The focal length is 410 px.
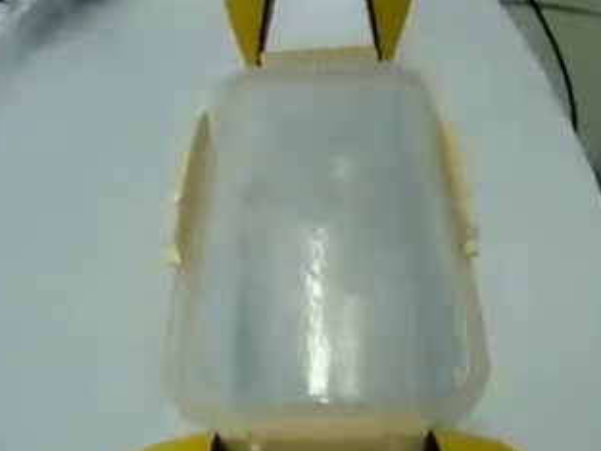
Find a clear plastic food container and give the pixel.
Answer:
[323,254]

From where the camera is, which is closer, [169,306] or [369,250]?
[369,250]

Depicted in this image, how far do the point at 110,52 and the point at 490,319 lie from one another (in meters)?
0.459

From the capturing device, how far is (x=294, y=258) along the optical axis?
21.1 cm

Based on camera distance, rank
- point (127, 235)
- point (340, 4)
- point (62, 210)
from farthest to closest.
point (340, 4) > point (62, 210) > point (127, 235)

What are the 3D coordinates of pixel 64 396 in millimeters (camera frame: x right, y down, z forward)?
(-157, 109, 218)

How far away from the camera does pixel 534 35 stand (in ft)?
4.938

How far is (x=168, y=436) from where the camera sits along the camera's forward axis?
0.200 meters

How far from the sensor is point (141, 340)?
23.2 cm

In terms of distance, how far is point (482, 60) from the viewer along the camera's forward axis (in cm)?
31.7

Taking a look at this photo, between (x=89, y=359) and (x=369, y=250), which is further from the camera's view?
(x=89, y=359)

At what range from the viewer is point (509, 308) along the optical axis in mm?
211

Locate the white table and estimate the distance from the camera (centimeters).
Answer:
(6, 302), 26.0 centimeters

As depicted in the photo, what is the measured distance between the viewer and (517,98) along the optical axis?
0.290 meters

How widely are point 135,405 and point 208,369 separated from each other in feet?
0.231

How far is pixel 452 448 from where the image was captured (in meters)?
0.086

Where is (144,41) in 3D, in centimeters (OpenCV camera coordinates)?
(-17.6, -20.8, 40.3)

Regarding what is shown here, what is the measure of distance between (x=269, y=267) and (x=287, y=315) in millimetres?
27
